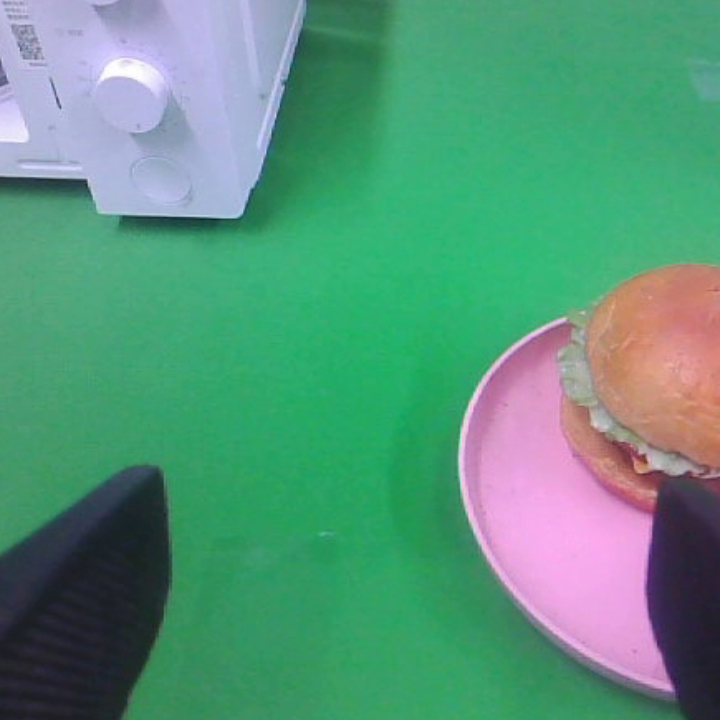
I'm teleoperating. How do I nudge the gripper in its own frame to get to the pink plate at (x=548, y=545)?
Right: 0.064 m, then down: 0.157 m, then forward: 0.209 m
